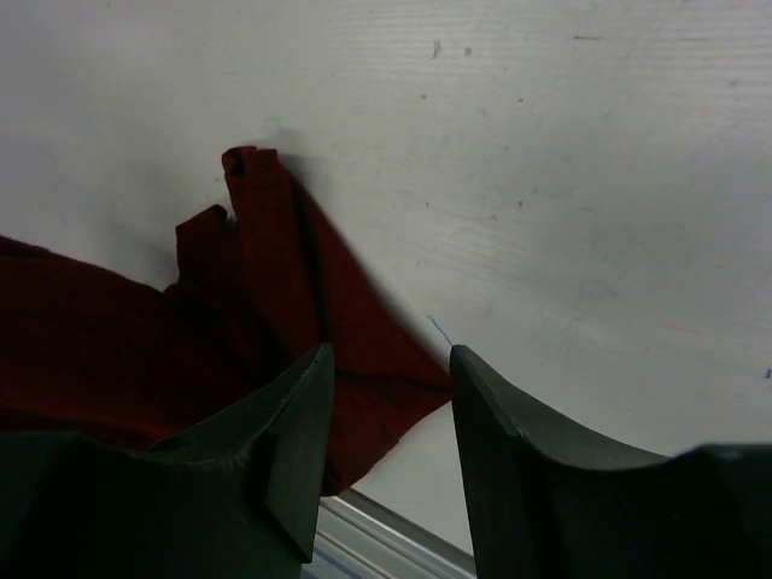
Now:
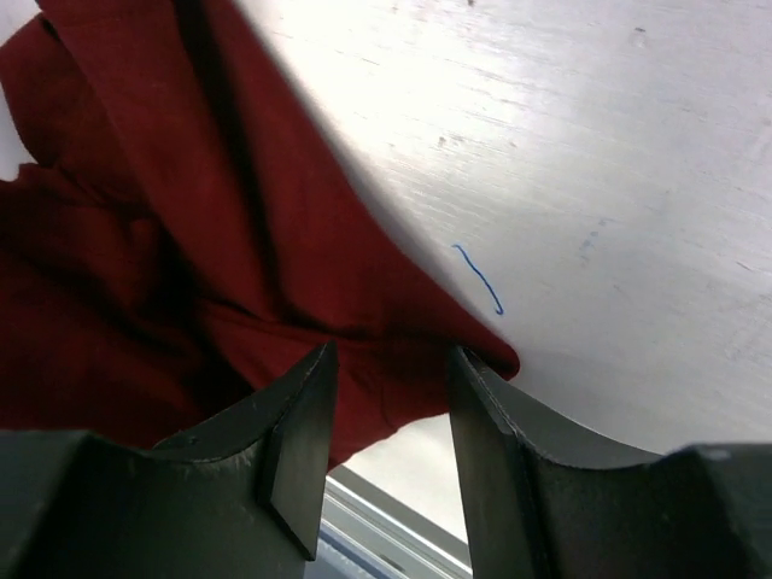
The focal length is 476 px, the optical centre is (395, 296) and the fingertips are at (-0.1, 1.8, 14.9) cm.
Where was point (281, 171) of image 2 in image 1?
[335, 281]
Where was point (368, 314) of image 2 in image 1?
[379, 364]
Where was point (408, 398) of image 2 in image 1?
[402, 417]
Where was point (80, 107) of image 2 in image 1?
[221, 253]
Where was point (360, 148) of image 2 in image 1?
[376, 269]
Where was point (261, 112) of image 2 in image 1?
[326, 252]
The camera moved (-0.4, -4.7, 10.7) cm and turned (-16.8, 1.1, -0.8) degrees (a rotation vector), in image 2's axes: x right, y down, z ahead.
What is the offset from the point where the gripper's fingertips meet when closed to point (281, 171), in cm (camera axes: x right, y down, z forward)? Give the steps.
Same point in image 1: (335, 281)
Lens distortion: small
Corrected for the turn = (335, 281) rotated by (16.8, -1.1, 0.8) degrees = (323, 135)
Parallax in x = 323 - 281 = 42 px
Pixels from centre = 323 - 395 = -72 px
Depth = (focal length * move right - pixels from centre * move ahead) / parallax = (476 * (-0.4) - (-72) * 10.7) / 42 = (-190.4 - (-770.4)) / 42 = 580 / 42 = 13.8 cm
Right of the camera = (x - centre x) * depth / focal length = (281 - 395) * 13.8 / 476 = -3.3 cm
Down from the camera = (y - centre y) * depth / focal length = (171 - 296) * 13.8 / 476 = -3.6 cm
Offset = (right, down, depth) - fingertips = (-3.3, -3.6, 13.8) - (-0.1, 1.8, 14.9) = (-3.2, -5.4, -1.1) cm
Between the fingers? no
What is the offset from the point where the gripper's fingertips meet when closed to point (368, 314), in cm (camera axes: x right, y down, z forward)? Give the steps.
Same point in image 1: (379, 364)
Lens distortion: small
Corrected for the turn = (379, 364) rotated by (16.8, -1.1, 0.8) degrees = (370, 223)
Parallax in y = 223 - 314 = -91 px
Pixels from centre = 223 - 296 = -73 px
Depth = (focal length * move down - pixels from centre * move ahead) / parallax = (476 * (-4.7) - (-73) * 10.7) / (-91) = (-2237.2 - (-781.1)) / (-91) = -1456.1 / (-91) = 16.0 cm
Right of the camera = (x - centre x) * depth / focal length = (368 - 395) * 16.0 / 476 = -0.9 cm
Down from the camera = (y - centre y) * depth / focal length = (314 - 296) * 16.0 / 476 = 0.6 cm
Offset = (right, down, depth) - fingertips = (-0.9, 0.6, 16.0) - (-0.1, 1.8, 14.9) = (-0.8, -1.2, 1.1) cm
Between the fingers? no
